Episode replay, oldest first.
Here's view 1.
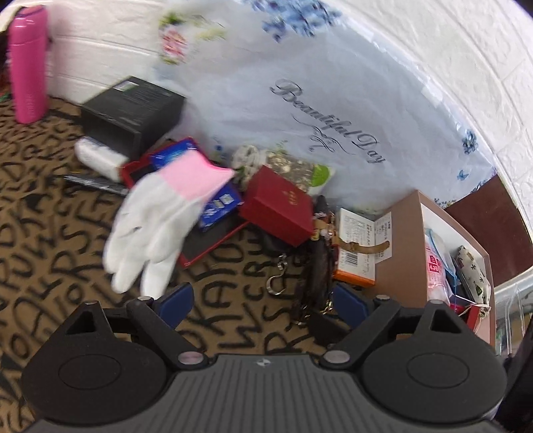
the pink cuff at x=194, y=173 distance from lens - 26 cm
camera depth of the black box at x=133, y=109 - 23 cm
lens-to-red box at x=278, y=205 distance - 27 cm
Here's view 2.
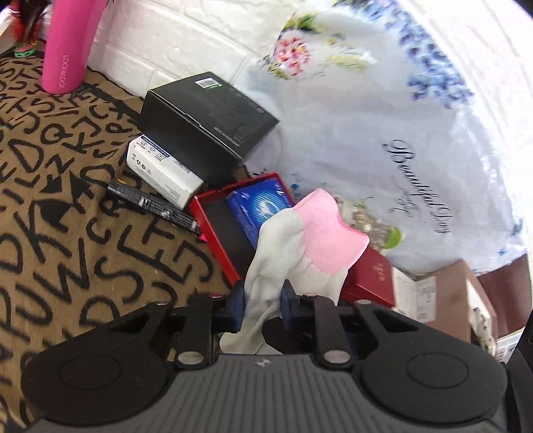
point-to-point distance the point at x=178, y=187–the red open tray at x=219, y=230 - 5 cm
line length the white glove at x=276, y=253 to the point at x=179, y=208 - 11 cm
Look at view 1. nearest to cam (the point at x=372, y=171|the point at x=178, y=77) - the point at x=178, y=77
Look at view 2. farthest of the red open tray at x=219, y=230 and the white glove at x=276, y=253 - the red open tray
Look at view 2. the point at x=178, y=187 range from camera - 20 cm
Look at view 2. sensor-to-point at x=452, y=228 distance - 27 cm
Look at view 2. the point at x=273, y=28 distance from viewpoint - 18 cm
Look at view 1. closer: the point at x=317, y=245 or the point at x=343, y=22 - the point at x=343, y=22
